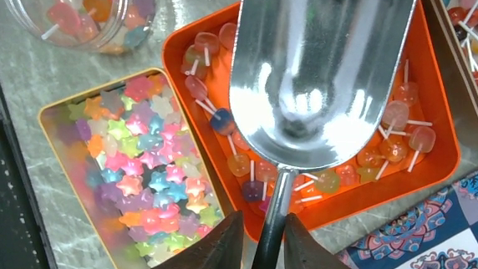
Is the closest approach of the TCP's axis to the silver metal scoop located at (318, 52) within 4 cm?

nope

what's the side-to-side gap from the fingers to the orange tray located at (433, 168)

14.0 cm to the right

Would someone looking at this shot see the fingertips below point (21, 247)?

nope

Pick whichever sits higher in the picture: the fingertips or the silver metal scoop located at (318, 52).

the silver metal scoop located at (318, 52)

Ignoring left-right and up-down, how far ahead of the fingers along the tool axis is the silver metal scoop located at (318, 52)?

3.2 cm

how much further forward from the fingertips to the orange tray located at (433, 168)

10.5 cm

